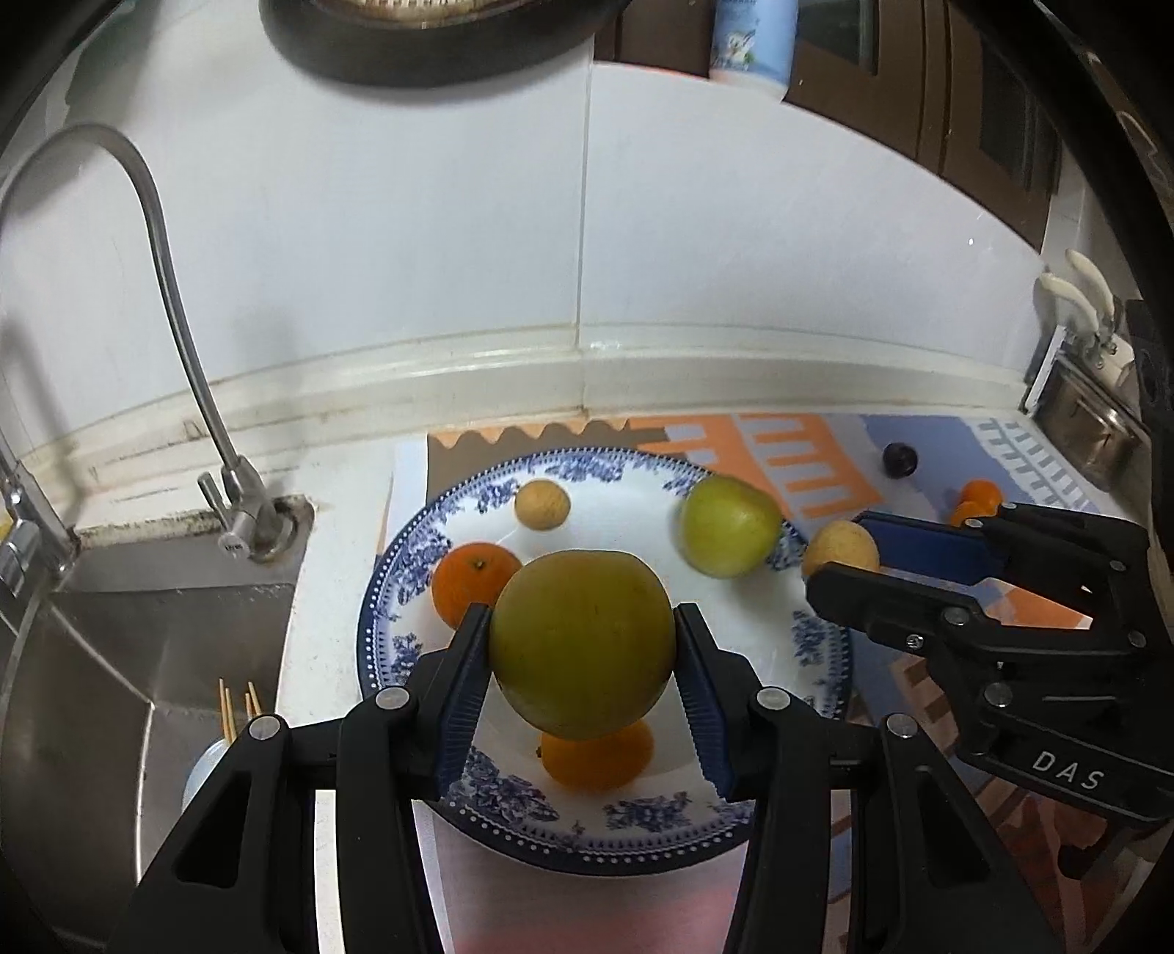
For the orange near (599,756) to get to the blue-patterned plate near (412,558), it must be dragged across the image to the left.
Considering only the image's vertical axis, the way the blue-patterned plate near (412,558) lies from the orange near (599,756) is up.
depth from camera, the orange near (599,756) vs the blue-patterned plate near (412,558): closer
